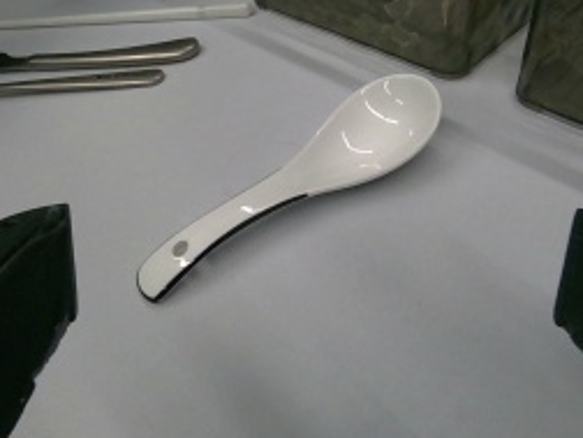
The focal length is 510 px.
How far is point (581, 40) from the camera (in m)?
0.181
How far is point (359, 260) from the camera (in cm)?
17.4
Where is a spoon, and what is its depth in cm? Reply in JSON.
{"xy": [318, 165], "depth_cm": 20.0}
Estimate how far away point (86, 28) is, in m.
0.339
